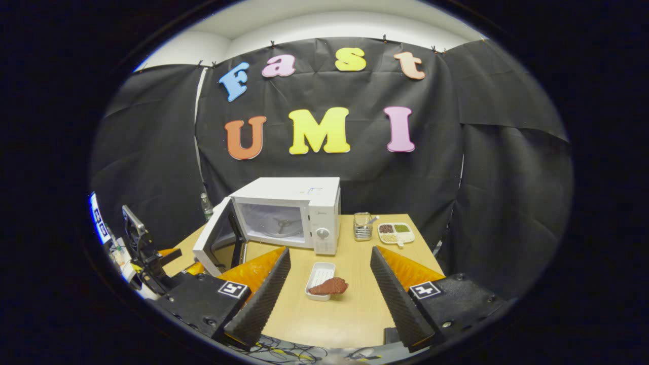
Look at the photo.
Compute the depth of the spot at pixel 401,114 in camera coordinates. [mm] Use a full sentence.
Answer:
The spot at pixel 401,114 sits 772mm from the camera.
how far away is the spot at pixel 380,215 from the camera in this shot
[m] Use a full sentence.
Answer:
The spot at pixel 380,215 appears at a camera distance of 0.848m.
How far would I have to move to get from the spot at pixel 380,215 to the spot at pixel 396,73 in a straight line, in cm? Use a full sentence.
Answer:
A string stretched from the spot at pixel 380,215 to the spot at pixel 396,73 would measure 100.3cm.
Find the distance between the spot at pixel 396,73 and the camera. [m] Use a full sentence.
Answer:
Measured from the camera, the spot at pixel 396,73 is 0.692m away.
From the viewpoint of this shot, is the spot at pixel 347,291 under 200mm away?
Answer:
nope
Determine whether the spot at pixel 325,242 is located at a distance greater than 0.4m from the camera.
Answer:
yep
